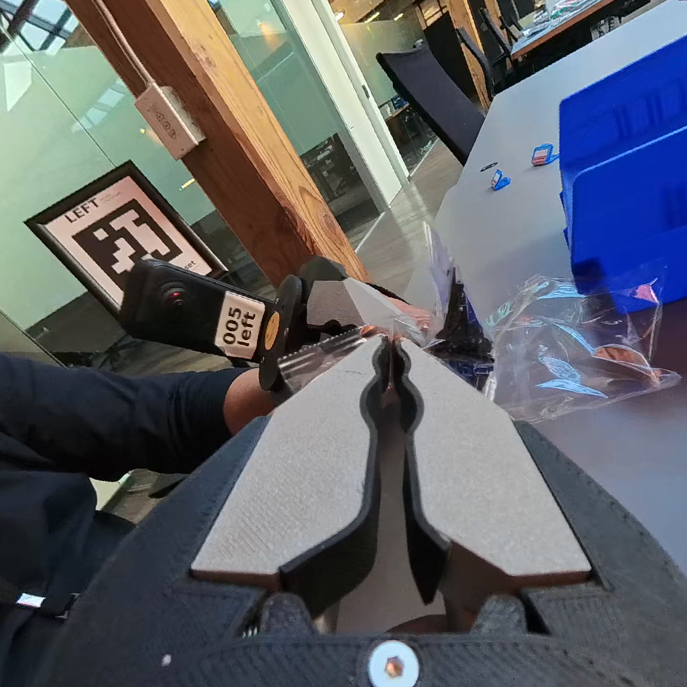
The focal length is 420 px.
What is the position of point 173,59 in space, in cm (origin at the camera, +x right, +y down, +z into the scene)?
(-30.7, -52.8, 89.9)

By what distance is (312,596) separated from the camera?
0.217ft

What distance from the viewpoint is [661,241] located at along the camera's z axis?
0.220 metres

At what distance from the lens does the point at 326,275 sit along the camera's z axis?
232mm

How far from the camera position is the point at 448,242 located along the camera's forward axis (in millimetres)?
551

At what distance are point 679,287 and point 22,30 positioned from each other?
2.887 meters

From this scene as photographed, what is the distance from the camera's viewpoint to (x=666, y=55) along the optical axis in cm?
32.4

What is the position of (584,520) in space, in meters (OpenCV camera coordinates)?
(0.042, 0.031, 0.065)

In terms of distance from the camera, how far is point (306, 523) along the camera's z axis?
2.77 inches

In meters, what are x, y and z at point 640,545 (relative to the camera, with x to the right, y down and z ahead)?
(0.049, 0.033, 0.060)

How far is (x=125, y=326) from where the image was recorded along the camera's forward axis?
0.804ft

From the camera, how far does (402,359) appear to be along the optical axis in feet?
0.395

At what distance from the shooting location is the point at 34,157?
6.820 feet
